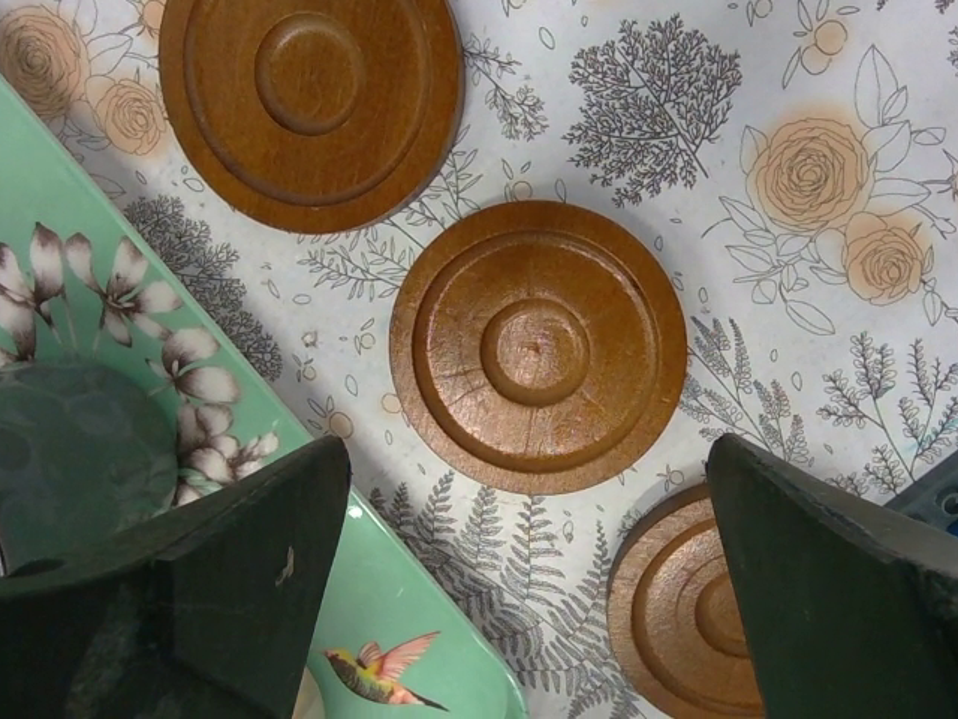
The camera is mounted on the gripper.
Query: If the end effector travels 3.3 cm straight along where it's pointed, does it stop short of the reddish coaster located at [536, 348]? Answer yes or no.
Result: Yes
